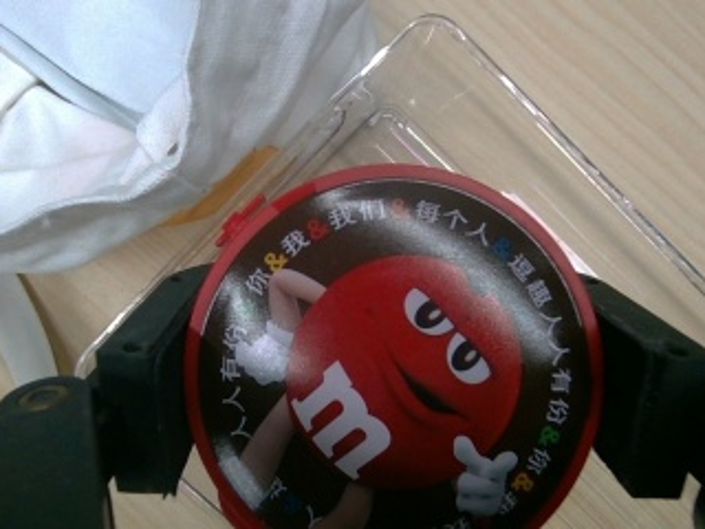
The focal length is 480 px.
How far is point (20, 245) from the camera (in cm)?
12.4
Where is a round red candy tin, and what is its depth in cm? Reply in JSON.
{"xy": [395, 344], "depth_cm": 6.7}
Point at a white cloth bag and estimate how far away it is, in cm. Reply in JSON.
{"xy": [67, 113], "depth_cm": 19.5}
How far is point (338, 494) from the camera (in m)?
0.069
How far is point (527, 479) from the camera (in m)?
0.068
